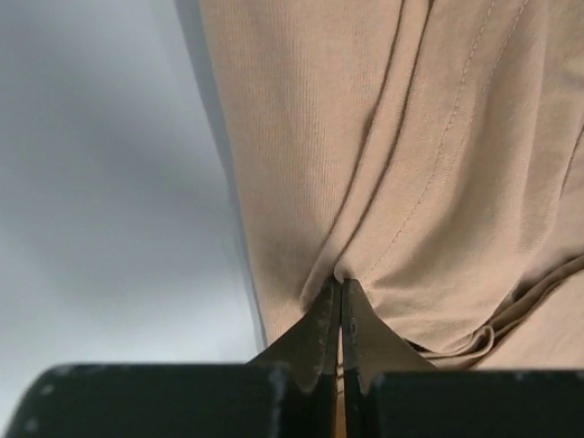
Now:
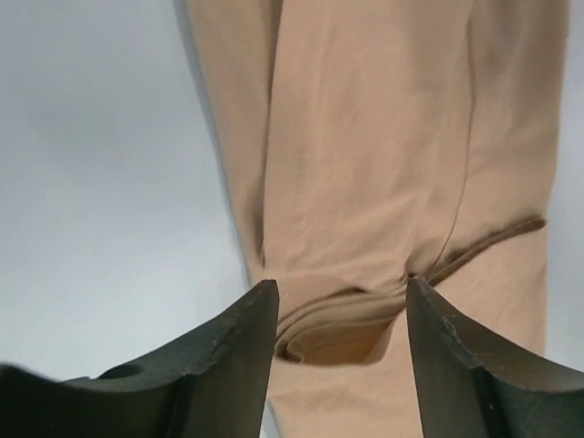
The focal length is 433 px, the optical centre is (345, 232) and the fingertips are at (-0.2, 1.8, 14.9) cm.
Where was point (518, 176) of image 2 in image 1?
out of view
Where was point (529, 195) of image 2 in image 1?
out of view
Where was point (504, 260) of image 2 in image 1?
[577, 291]
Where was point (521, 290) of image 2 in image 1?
[582, 319]
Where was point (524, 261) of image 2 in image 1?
out of view
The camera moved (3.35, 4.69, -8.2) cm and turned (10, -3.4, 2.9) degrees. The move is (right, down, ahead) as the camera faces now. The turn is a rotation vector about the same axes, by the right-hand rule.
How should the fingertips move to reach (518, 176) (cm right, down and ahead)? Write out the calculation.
Same point in image 1: out of view, so can't triangulate
Depth ≈ 29.0 cm
Right of the camera = (x - centre x) · depth / focal length = (518 - 345) · 29.0 / 433 = 11.6 cm
Down from the camera = (y - centre y) · depth / focal length = (176 - 232) · 29.0 / 433 = -3.8 cm
From the fingertips = (right, down, depth) - fingertips = (11.6, -3.8, 29.0) - (-0.2, 1.8, 14.9) = (11.8, -5.6, 14.1) cm
Between the fingers? no
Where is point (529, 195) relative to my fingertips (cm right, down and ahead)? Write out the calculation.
Same point in image 1: out of view, so can't triangulate
Depth ≈ 30.0 cm
Right of the camera = (x - centre x) · depth / focal length = (529 - 345) · 30.0 / 433 = 12.7 cm
Down from the camera = (y - centre y) · depth / focal length = (195 - 232) · 30.0 / 433 = -2.6 cm
From the fingertips = (right, down, depth) - fingertips = (12.7, -2.6, 30.0) - (-0.2, 1.8, 14.9) = (12.9, -4.4, 15.1) cm
Between the fingers? no
